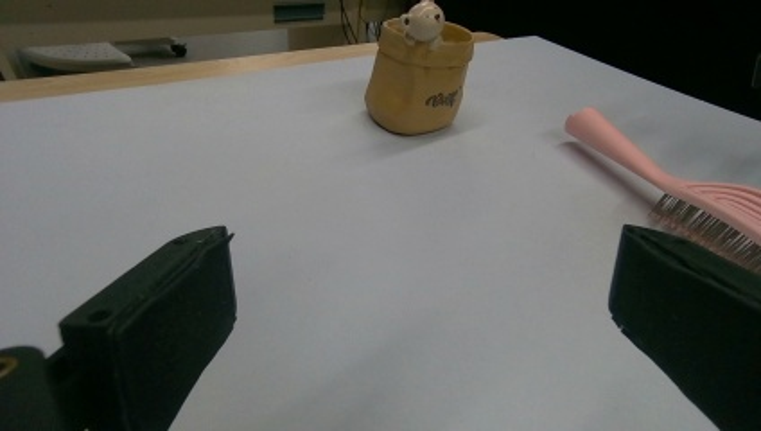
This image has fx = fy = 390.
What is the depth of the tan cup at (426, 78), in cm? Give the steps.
True size ≈ 7.4 cm
Opposite edges: (374, 65), (461, 87)
Size in pixels = √((461 - 374)² + (87 - 65)²) = 90 px
Distance from the camera = focal length · true size / size in pixels = 390 · 7.4 / 90 = 32.1 cm
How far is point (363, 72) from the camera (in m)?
0.43
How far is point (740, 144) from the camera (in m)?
0.42
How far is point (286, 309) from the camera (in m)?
0.19
